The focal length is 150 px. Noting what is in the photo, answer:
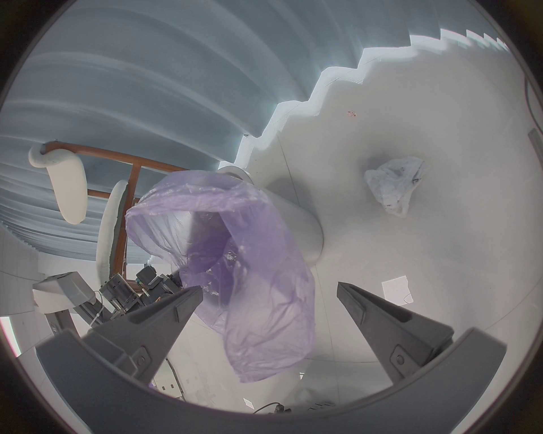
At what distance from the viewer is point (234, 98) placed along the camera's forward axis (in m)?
0.378

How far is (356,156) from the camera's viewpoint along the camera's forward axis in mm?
308

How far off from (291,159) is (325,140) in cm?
12.4

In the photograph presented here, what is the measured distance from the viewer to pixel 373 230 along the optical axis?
0.879 feet

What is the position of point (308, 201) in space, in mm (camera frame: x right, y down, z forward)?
(102, -43, 388)

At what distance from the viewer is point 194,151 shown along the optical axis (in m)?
0.500

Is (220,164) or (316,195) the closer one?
(316,195)

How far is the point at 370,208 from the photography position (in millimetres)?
279

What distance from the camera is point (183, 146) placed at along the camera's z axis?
462 mm

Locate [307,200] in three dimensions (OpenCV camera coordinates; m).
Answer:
(0.099, -0.047, 0.391)

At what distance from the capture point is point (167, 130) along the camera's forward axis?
39.2cm

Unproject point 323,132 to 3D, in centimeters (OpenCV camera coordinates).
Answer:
(15.4, -24.8, 37.3)

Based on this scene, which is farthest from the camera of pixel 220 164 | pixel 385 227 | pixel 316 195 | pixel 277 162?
pixel 220 164

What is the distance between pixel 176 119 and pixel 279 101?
0.376 m

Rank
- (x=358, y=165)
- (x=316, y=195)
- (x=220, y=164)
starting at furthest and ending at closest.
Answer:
(x=220, y=164) > (x=316, y=195) > (x=358, y=165)

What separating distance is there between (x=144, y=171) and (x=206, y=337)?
0.808m

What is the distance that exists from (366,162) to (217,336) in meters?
0.792

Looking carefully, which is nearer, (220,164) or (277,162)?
(277,162)

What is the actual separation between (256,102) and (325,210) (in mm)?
426

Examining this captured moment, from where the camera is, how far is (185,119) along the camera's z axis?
16.06 inches

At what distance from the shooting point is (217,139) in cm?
52.3

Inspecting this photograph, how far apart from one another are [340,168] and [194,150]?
0.519 meters

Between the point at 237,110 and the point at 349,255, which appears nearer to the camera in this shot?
the point at 349,255
